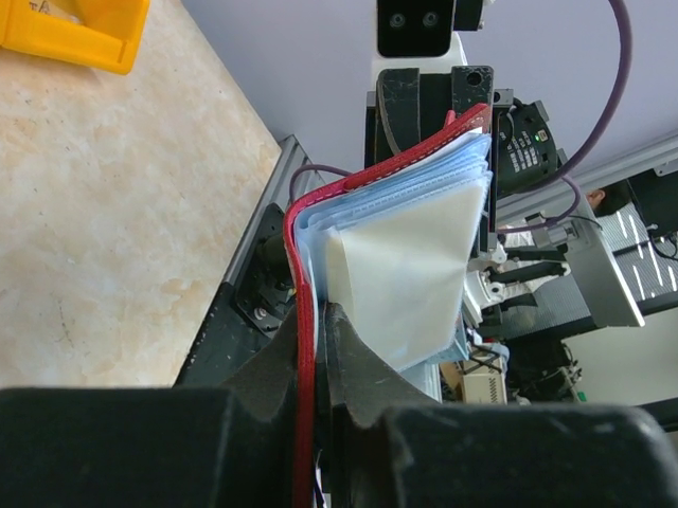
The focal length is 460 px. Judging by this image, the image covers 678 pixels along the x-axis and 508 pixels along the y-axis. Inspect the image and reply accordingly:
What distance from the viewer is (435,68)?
267 mm

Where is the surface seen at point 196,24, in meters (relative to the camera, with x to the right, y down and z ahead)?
(-0.199, -0.319, 0.624)

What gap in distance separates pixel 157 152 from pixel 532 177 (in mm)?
340

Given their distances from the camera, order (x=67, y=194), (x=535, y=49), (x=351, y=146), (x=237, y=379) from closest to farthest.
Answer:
1. (x=237, y=379)
2. (x=67, y=194)
3. (x=535, y=49)
4. (x=351, y=146)

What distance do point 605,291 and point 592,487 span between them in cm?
109.6

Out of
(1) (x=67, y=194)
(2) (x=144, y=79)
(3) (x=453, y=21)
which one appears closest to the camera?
(3) (x=453, y=21)

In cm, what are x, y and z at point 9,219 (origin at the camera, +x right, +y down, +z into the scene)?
(-21.3, -2.2, 28.3)

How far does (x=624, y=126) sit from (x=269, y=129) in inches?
22.05

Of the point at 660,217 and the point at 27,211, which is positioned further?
the point at 660,217

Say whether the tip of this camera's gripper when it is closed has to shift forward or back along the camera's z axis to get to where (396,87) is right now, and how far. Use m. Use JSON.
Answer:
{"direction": "forward", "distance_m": 0.092}

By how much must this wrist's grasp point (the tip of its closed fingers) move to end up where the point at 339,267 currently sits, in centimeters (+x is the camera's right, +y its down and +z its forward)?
(0.7, -1.5, -1.1)

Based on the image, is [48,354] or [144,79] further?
[144,79]

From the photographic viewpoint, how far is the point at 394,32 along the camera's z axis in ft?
0.847

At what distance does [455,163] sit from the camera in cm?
13.3

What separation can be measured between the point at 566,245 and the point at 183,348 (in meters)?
0.921

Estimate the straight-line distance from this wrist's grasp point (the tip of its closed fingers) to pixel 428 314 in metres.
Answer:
0.040

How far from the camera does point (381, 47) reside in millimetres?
265

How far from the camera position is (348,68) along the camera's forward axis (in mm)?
690

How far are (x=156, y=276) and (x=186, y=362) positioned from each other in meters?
0.077

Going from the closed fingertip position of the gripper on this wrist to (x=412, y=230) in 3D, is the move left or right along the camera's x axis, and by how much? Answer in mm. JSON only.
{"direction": "right", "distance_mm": 29}

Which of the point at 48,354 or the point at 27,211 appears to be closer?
the point at 48,354

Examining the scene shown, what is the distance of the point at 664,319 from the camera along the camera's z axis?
4322mm

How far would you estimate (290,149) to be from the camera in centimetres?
74.6

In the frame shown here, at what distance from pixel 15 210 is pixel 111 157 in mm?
112

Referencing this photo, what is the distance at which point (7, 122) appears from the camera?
0.308m

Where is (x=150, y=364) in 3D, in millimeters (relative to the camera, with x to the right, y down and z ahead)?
(-145, 85, 344)

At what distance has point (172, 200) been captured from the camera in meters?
0.437
